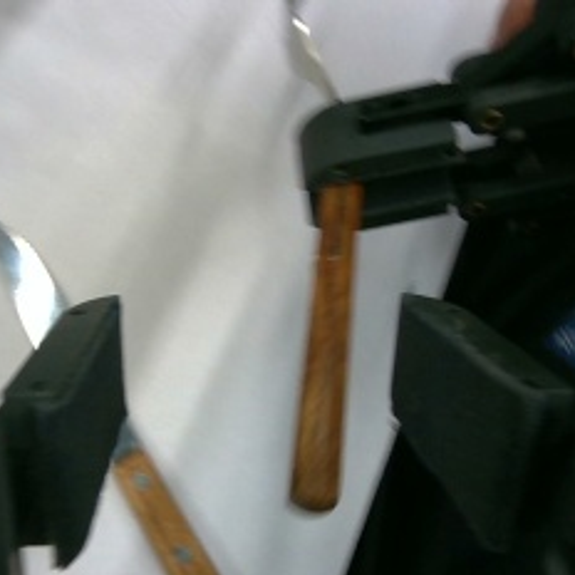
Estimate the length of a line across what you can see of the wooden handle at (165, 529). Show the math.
Physical size ≈ 1.3 cm
Endpoints: (150, 538), (185, 519)
Size in the image = √((185 − 150)² + (538 − 519)²) = 40 px
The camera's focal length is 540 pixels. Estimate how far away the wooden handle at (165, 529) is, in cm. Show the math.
Depth = focal length × physical size ÷ size in the image = 540 × 1.3 ÷ 40 = 17.6 cm
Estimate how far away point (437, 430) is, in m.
0.09
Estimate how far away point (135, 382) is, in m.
0.20
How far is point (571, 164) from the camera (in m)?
0.15
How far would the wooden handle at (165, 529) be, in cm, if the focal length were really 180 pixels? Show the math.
Depth = focal length × physical size ÷ size in the image = 180 × 1.3 ÷ 40 = 5.8 cm
